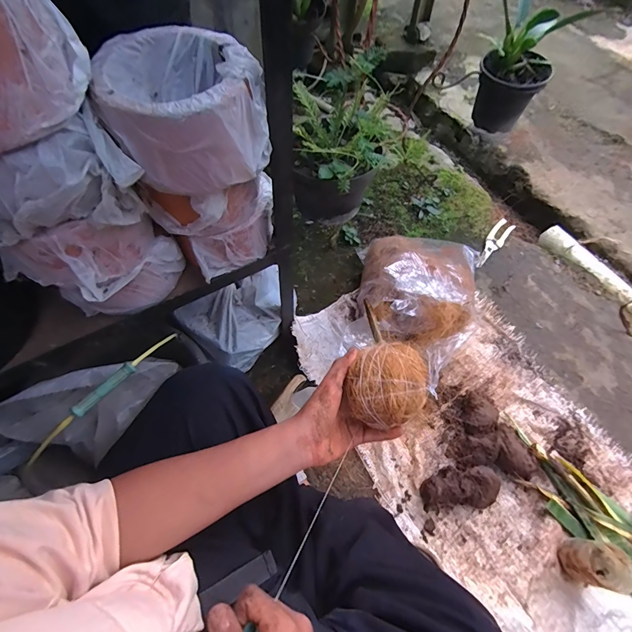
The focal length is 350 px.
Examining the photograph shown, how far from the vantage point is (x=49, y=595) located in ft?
0.85

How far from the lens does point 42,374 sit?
1.526 ft

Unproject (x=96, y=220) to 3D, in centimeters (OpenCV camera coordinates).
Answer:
(-20.7, -9.0, 32.9)

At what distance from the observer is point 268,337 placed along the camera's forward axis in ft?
2.41

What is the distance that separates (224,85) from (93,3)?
13.0 cm

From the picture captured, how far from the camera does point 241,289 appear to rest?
698mm

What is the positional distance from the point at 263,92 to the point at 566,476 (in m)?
0.82

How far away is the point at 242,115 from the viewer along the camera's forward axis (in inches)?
12.35

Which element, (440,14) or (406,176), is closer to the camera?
(406,176)

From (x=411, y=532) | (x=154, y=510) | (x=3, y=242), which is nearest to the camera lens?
(x=3, y=242)

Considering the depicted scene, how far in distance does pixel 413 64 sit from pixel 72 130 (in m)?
1.49

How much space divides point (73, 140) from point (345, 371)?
333 millimetres

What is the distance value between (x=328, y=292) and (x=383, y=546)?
556 millimetres

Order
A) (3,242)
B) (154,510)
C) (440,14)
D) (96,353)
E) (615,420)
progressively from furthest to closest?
1. (440,14)
2. (615,420)
3. (96,353)
4. (154,510)
5. (3,242)

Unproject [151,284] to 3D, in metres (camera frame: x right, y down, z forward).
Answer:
(-0.216, -0.041, 0.458)

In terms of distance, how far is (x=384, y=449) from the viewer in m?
0.71

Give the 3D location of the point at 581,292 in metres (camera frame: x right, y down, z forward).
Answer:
(0.706, -0.063, 0.928)

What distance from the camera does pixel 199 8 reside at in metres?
0.76

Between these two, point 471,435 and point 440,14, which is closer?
point 471,435

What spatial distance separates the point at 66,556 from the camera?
11.12 inches

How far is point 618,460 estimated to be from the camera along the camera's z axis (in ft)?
2.36

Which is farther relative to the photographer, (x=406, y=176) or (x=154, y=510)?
(x=406, y=176)

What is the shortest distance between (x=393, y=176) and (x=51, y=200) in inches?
39.79
